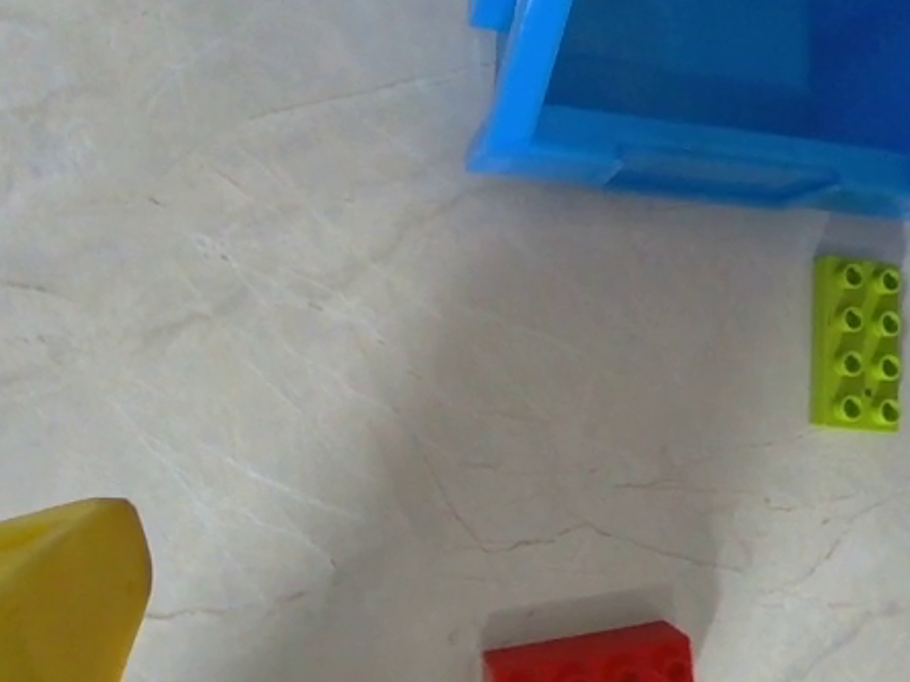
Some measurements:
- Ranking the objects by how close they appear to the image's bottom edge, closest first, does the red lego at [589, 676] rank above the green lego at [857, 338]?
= yes
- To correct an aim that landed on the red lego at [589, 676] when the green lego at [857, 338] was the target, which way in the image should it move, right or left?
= right
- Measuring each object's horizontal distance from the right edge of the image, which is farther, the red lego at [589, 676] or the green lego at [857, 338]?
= the red lego
